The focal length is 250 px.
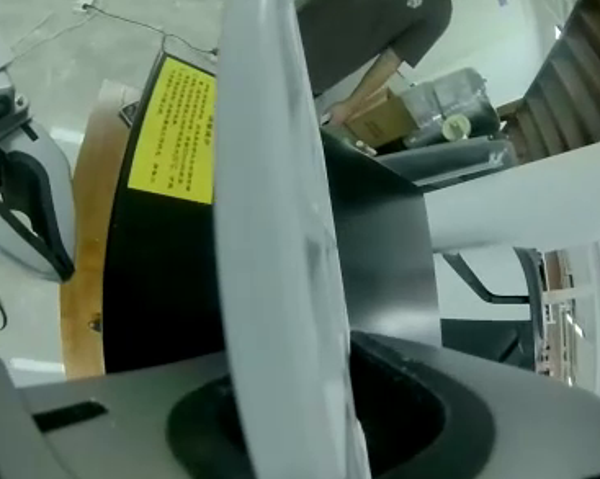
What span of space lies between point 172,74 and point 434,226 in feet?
3.72

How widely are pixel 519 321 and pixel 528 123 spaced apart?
7.649ft

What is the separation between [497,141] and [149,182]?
1.03 meters

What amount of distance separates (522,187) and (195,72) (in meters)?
1.10

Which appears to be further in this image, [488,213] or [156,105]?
[488,213]

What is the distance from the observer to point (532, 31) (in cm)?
170.6

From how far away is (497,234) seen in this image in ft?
3.14

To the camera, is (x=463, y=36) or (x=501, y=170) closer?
(x=501, y=170)

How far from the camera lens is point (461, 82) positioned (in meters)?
1.52

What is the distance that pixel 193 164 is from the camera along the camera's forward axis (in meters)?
0.13

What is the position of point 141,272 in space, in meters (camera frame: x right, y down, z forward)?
(-0.074, 0.016, 0.107)

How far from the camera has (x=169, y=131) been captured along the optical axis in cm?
12.0

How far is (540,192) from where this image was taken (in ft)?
2.24

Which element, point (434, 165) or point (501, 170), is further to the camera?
point (434, 165)

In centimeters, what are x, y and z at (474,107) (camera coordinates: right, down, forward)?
(140.0, -106.2, 151.6)

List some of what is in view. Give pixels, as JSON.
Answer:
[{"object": "white shelf", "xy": [280, 210]}]

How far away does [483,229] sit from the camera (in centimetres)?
94.7

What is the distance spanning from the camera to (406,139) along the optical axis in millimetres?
1967
